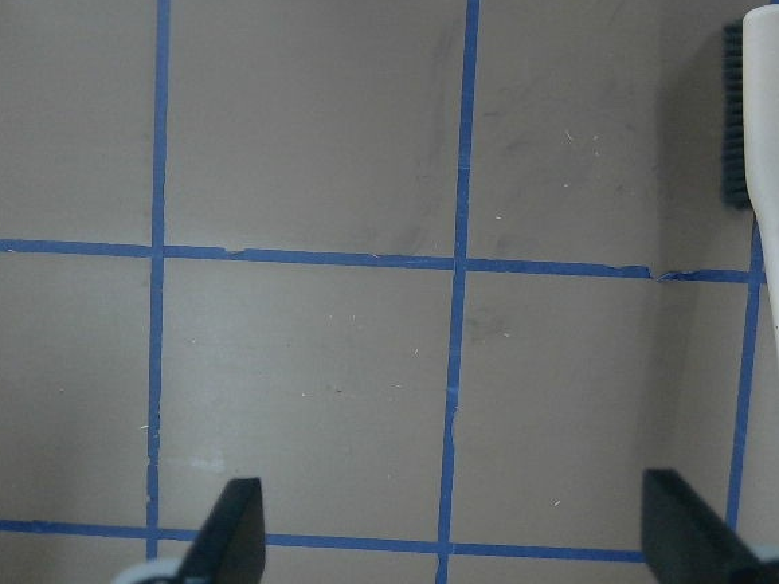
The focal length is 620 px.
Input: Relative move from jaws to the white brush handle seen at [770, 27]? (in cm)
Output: 24.5 to the right / 19.5 up / 30.1 forward
